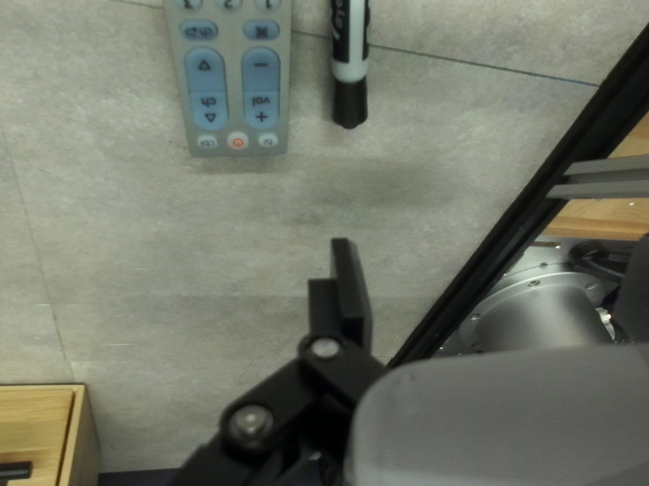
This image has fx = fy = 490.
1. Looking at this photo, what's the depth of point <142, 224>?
I'd estimate 29.0 cm.
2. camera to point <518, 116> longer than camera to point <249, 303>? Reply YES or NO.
NO
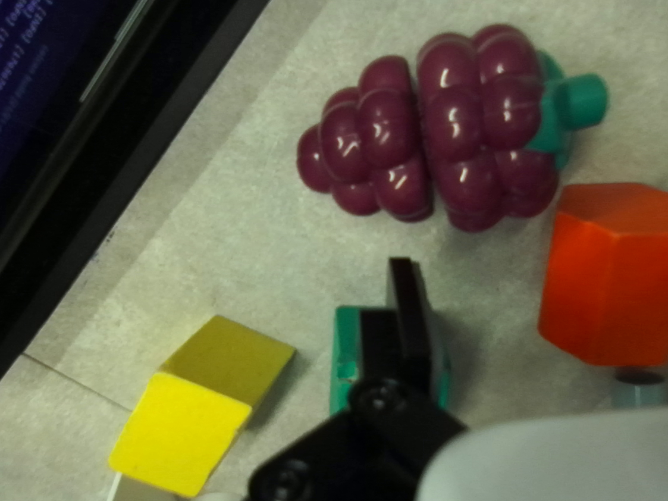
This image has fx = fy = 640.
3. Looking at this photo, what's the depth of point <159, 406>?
I'd estimate 17.5 cm.
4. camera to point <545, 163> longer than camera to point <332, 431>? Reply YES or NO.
YES
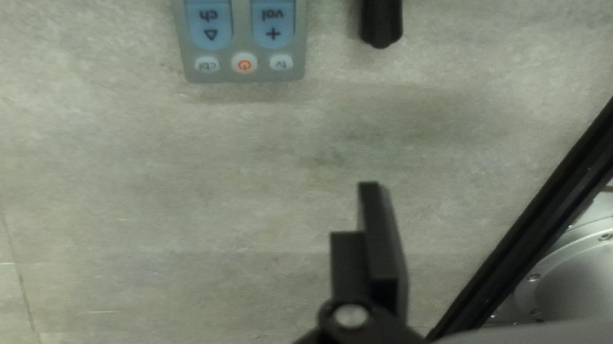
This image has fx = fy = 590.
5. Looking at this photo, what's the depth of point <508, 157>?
I'd estimate 31.7 cm.
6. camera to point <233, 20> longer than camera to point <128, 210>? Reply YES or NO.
NO
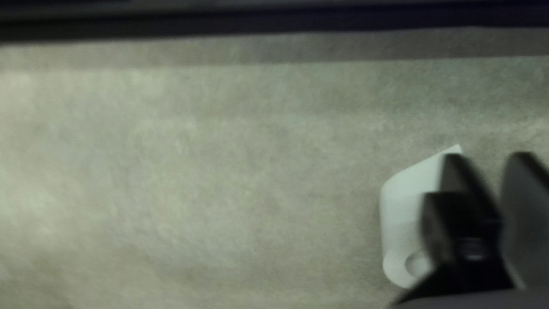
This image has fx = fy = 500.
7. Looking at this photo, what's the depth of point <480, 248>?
I'd estimate 11.2 cm.
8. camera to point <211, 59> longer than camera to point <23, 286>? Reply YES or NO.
NO
